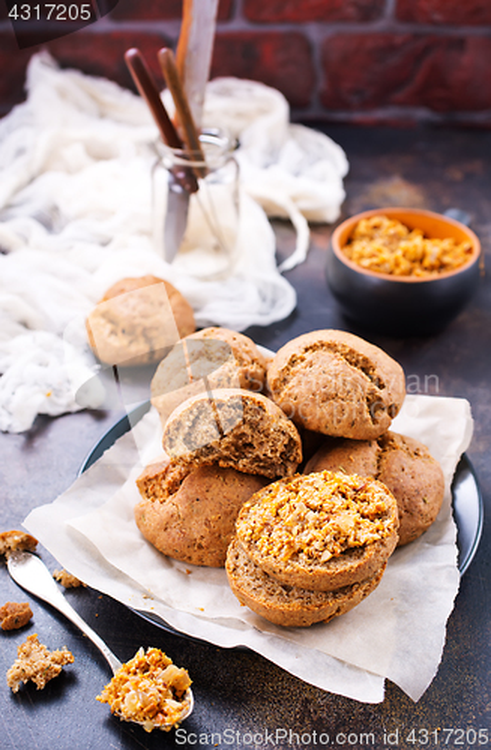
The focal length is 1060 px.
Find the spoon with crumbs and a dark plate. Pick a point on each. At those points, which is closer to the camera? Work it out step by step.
Spoon with crumbs: pixel (131, 678), depth ~ 57.7 cm
Dark plate: pixel (458, 497), depth ~ 67.6 cm
Compare the depths: 57.7 < 67.6
Closer to the camera: spoon with crumbs
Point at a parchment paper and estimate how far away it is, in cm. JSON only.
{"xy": [210, 600], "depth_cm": 62.3}
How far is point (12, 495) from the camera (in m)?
0.726
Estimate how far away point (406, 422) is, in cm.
73.6
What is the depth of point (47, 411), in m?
0.797
